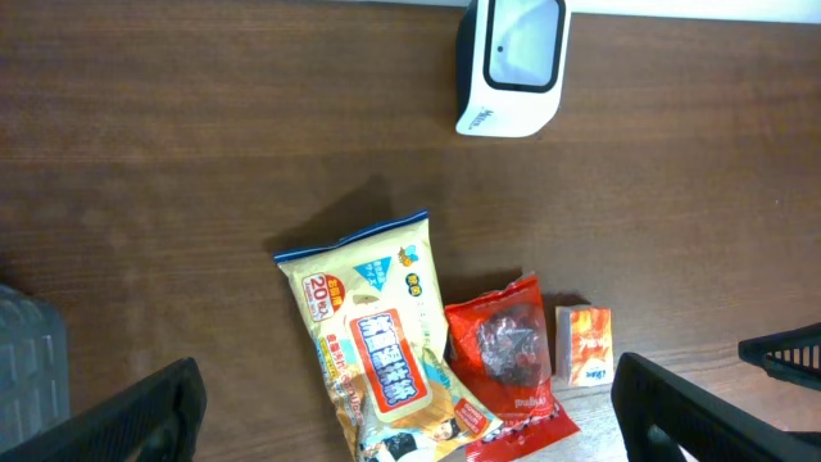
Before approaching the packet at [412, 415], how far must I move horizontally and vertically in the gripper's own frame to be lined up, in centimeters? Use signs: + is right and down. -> 0.1, 21.2
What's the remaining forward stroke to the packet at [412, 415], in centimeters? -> 16.8
